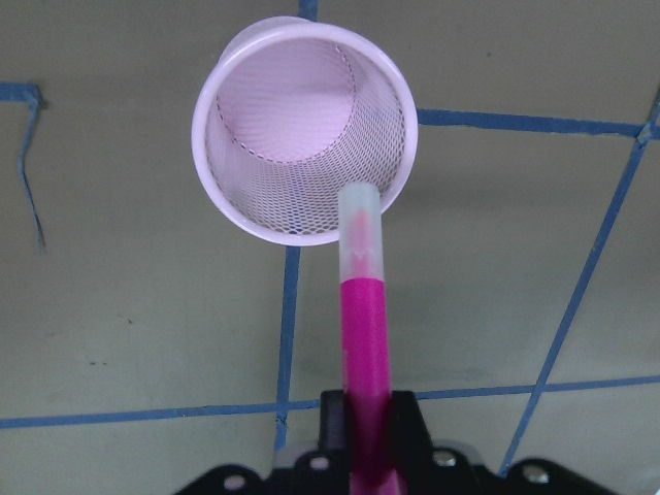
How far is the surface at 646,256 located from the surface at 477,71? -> Straight line: 22.5 cm.
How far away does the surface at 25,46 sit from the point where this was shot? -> 24.1 cm, roughly.
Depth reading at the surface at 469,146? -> I'd estimate 31.2 cm.
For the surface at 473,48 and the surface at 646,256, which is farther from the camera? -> Looks like the surface at 646,256.
